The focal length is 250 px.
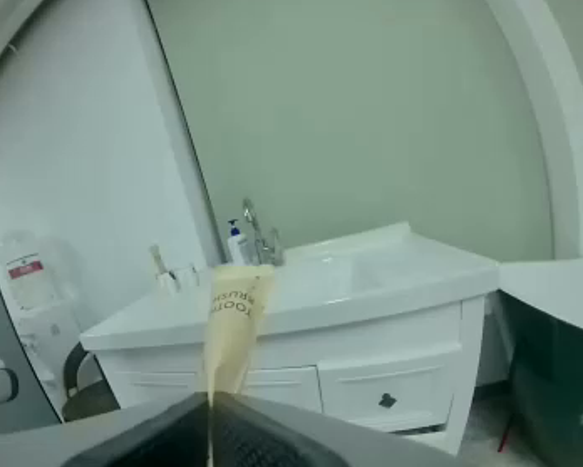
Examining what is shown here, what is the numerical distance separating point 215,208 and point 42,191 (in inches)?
40.64

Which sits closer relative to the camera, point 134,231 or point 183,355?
point 183,355

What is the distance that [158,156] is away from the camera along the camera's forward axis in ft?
3.00

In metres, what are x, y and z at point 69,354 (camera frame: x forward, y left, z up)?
(0.873, 1.109, -0.611)

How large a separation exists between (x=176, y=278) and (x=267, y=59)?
3.220ft

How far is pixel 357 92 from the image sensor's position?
38.97 inches

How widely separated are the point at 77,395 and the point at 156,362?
724 millimetres

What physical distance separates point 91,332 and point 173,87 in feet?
3.58

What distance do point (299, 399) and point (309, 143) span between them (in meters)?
0.90

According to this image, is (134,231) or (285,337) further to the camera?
(134,231)

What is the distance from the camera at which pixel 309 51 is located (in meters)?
0.97

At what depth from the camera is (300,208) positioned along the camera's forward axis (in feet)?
3.49

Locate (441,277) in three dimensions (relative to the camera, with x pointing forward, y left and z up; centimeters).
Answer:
(47.1, -28.8, -7.5)

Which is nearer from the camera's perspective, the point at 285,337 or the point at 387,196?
the point at 285,337

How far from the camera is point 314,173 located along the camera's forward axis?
1.04 meters

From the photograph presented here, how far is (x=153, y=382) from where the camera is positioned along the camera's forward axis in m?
0.53

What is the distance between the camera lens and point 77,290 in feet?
3.46

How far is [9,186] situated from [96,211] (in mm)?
870

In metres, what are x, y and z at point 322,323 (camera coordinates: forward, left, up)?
(0.466, -0.063, -0.168)

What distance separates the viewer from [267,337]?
1.603 ft

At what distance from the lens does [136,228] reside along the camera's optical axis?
3.171ft
